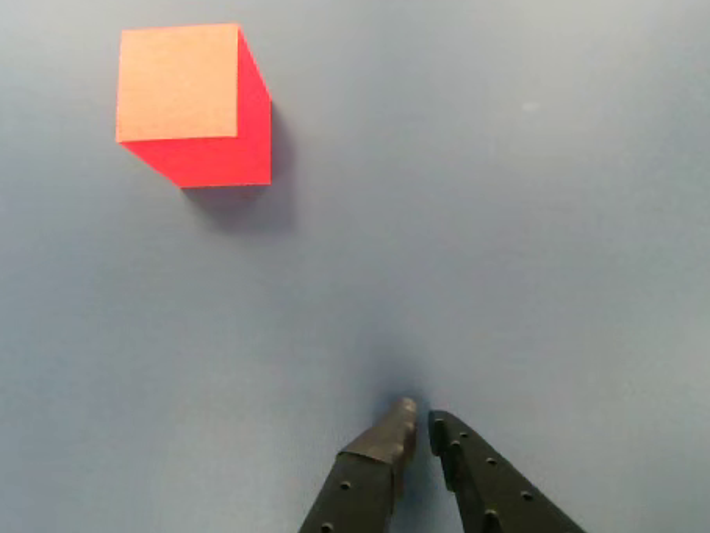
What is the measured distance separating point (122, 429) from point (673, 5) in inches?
10.39

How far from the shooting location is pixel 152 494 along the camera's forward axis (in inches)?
5.14

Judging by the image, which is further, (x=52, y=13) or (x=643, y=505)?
(x=52, y=13)

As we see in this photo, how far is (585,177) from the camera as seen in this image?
0.14 meters

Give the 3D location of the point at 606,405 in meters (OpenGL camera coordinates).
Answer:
(0.088, -0.049, -0.129)

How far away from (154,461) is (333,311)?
8.3cm

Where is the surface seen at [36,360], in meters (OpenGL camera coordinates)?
(-0.118, -0.035, -0.142)

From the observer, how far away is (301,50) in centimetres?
15.9

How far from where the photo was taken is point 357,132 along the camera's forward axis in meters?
0.15

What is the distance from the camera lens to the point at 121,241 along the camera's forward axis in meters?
0.15

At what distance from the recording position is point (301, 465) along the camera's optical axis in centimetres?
13.0

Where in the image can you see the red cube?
[196,102]

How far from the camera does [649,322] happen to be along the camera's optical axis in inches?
5.26

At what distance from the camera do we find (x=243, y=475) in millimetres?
130

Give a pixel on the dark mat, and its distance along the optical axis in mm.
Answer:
[623, 208], 142 mm

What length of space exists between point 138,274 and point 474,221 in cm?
12.7
